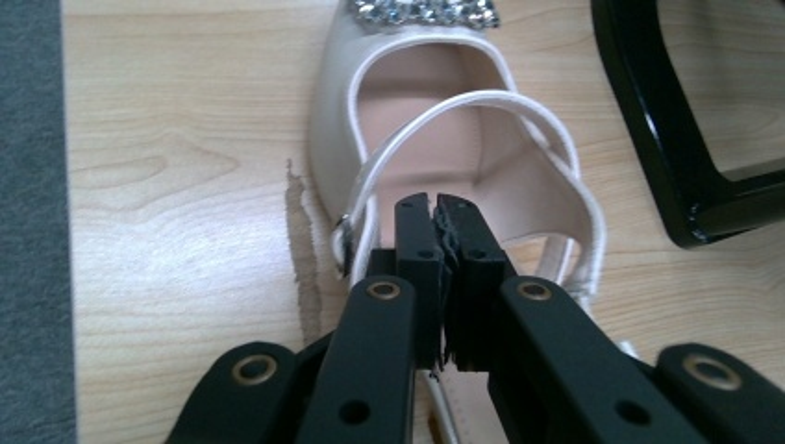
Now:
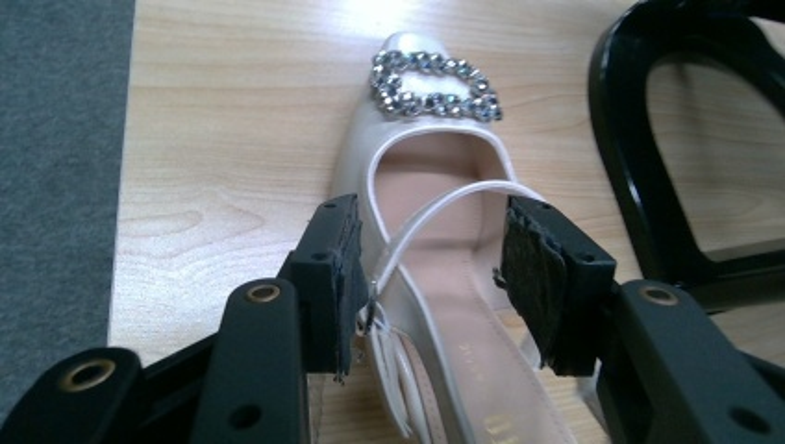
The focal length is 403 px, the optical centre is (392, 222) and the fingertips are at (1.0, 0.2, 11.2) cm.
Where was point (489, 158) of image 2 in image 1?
[487, 72]
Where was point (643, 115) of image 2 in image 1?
[655, 26]
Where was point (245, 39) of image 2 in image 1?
out of view
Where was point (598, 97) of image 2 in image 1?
[604, 5]
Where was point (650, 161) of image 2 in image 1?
[662, 78]
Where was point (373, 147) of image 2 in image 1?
[352, 65]
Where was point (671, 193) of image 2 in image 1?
[685, 111]
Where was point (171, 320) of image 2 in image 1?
[143, 278]
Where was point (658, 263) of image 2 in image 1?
[673, 186]
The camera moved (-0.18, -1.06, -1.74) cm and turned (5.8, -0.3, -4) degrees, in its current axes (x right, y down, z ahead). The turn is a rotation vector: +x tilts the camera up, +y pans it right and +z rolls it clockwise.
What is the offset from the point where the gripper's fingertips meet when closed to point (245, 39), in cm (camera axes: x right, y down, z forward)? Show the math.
Match in image 1: out of view, so can't triangulate
Depth ≈ 19.8 cm
Right of the camera = (x - centre x) · depth / focal length = (245 - 392) · 19.8 / 403 = -7.2 cm
Down from the camera = (y - centre y) · depth / focal length = (39 - 222) · 19.8 / 403 = -9.0 cm
From the fingertips = (right, down, depth) - fingertips = (-7.2, -9.0, 19.8) - (1.0, 0.2, 11.2) = (-8.2, -9.2, 8.6) cm
Between the fingers? no
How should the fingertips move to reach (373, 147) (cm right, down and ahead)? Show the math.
Match in image 1: (352, 65)
Lens distortion: small
With the camera's turn undone = (352, 65) rotated by (-5.8, 0.3, 4) degrees = (365, 108)
Parallax in y = 108 - 147 = -39 px
Pixels from centre = 108 - 222 = -114 px
Depth = (focal length · move down - pixels from centre · move ahead) / parallax = (403 · (-1.06) - (-114) · (-1.74)) / (-39) = (-427.18 - 198.36) / (-39) = -625.54 / (-39) = 16.0 cm
Right of the camera = (x - centre x) · depth / focal length = (373 - 392) · 16.0 / 403 = -0.8 cm
Down from the camera = (y - centre y) · depth / focal length = (147 - 222) · 16.0 / 403 = -3.0 cm
From the fingertips = (right, down, depth) - fingertips = (-0.8, -3.0, 16.0) - (1.0, 0.2, 11.2) = (-1.8, -3.2, 4.8) cm
Between the fingers? no
